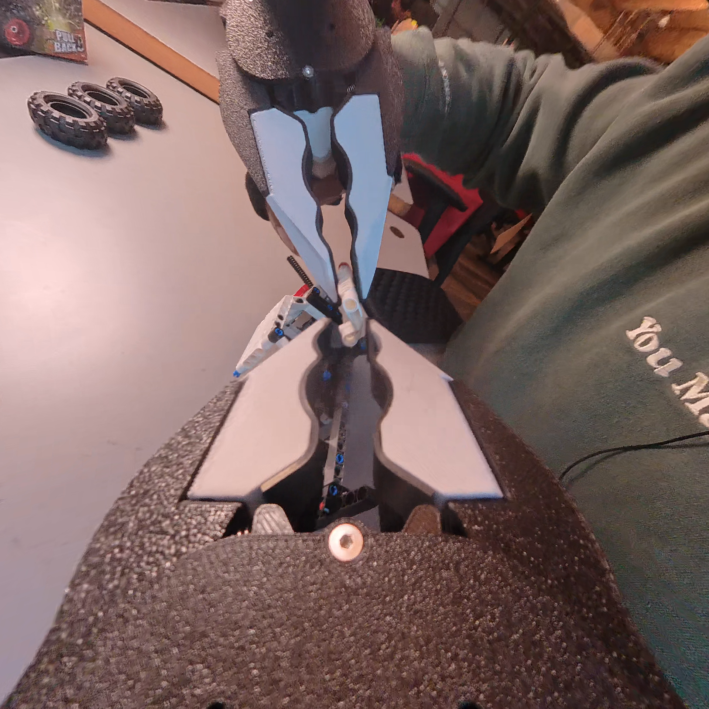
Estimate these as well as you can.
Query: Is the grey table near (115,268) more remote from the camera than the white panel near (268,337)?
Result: yep
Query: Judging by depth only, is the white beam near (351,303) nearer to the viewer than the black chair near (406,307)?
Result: yep
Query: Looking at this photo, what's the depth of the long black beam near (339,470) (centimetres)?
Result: 17.0 cm from the camera.
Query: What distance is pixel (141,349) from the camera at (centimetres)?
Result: 21.6 cm, roughly.
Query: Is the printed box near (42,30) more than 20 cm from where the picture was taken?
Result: yep
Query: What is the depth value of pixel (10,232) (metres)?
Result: It's roughly 0.217 m from the lens.
